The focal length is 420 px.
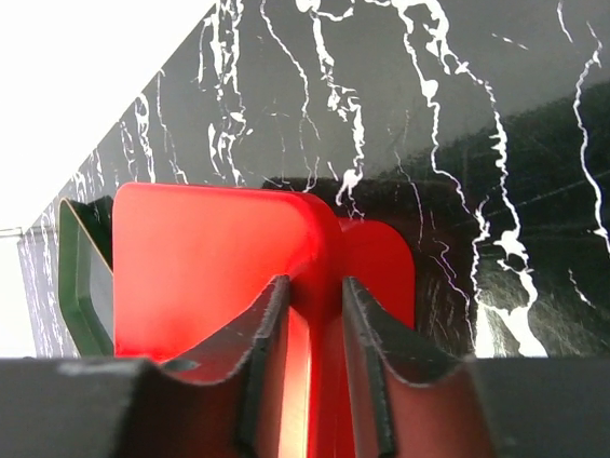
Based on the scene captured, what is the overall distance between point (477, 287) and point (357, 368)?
0.288 ft

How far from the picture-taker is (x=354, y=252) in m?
0.157

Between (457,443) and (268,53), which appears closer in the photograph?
(457,443)

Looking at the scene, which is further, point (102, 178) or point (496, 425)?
point (102, 178)

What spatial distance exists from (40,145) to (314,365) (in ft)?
1.670

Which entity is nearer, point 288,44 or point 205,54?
point 288,44

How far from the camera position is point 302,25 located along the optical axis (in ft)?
0.715

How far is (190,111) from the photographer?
12.27 inches

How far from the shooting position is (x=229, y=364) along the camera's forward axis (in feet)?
0.241

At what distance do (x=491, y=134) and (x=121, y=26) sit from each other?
0.970 feet

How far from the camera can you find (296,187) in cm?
23.5

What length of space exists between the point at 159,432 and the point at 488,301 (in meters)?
0.147

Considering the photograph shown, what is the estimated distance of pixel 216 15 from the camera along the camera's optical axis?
10.77 inches

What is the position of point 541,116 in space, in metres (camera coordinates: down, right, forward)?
(-0.038, 0.080, 0.139)

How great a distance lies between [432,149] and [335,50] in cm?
7.3

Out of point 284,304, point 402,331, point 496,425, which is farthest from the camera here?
point 284,304

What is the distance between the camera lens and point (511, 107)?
0.481 ft

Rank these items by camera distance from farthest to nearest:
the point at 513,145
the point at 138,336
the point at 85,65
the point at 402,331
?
the point at 85,65, the point at 138,336, the point at 513,145, the point at 402,331

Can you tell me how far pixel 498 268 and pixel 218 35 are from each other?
0.224m

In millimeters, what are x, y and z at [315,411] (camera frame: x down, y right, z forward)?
(60, 4, 138)

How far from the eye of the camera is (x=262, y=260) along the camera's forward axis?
159 millimetres

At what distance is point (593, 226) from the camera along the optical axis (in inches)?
5.19

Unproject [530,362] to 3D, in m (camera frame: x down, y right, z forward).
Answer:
(0.011, 0.018, 0.033)
